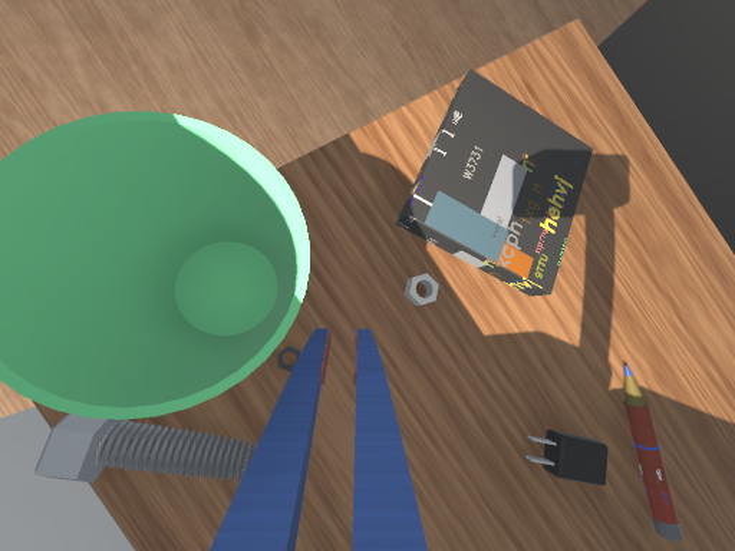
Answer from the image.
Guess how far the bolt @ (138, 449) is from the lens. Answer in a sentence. Its depth is about 13.4 centimeters.
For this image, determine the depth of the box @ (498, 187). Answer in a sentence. It's about 20.6 centimeters away.
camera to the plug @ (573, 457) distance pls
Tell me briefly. 19.4 centimeters, roughly.
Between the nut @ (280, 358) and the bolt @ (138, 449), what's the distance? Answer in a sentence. I'd say 7.3 centimeters.
